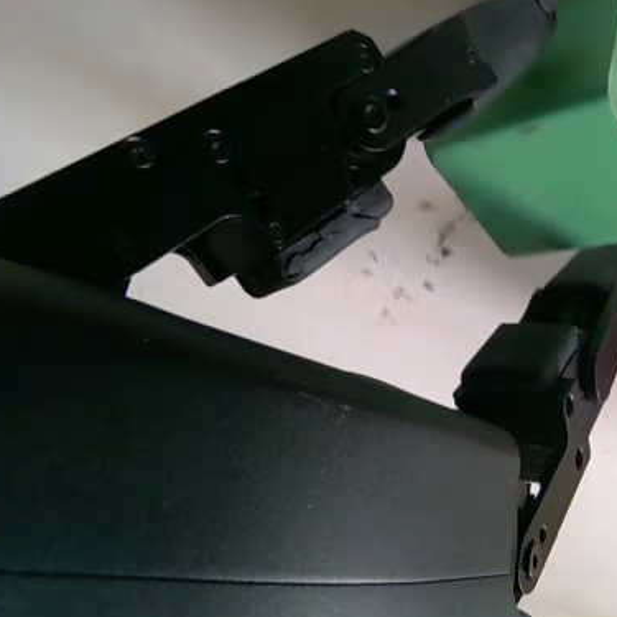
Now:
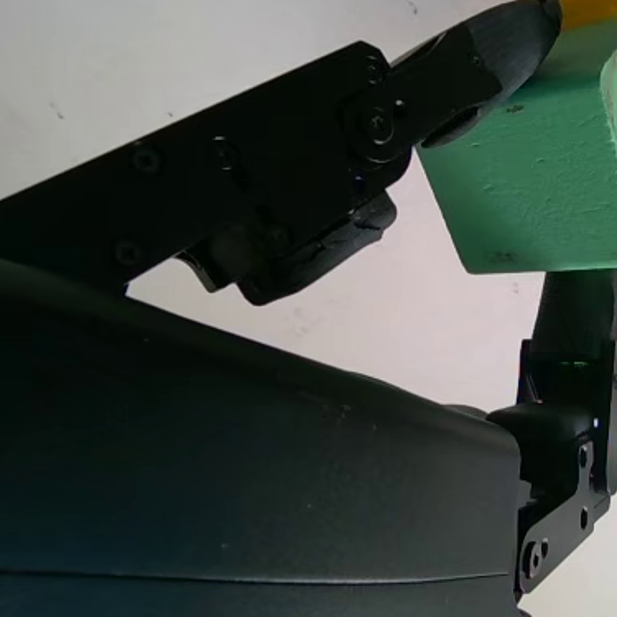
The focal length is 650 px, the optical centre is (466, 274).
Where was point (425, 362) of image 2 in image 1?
[613, 548]
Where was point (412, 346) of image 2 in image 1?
[599, 541]
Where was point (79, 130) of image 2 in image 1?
hidden
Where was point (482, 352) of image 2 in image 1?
out of view
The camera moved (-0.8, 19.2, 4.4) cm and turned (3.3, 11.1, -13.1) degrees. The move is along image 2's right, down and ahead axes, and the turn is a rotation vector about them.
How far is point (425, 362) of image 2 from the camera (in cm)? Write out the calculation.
In image 1: (613, 548)
Lens distortion: small
With the camera's turn undone = (613, 548) rotated by (-3.3, -11.1, 13.1) degrees = (417, 601)
Parallax in y = 601 - 362 = 239 px
Pixels from centre = 601 - 274 = 327 px
Depth = (focal length * move down - pixels from centre * move ahead) / parallax = (650 * 19.2 - 327 * 4.4) / 239 = (12480 - 1438.8) / 239 = 11041.2 / 239 = 46.2 cm
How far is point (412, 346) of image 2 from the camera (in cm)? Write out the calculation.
In image 1: (599, 541)
Lens distortion: small
With the camera's turn undone = (599, 541) rotated by (-3.3, -11.1, 13.1) degrees = (405, 592)
Parallax in y = 592 - 346 = 246 px
Pixels from centre = 592 - 274 = 318 px
Depth = (focal length * move down - pixels from centre * move ahead) / parallax = (650 * 19.2 - 318 * 4.4) / 246 = (12480 - 1399.2) / 246 = 11080.8 / 246 = 45.0 cm
